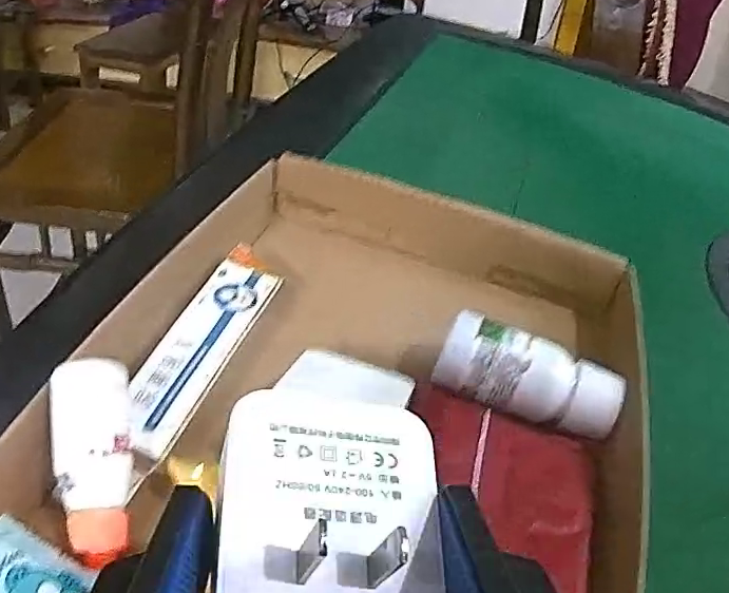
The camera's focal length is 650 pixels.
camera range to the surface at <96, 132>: 103.3 cm
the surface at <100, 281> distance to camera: 31.6 cm
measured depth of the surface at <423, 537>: 11.0 cm
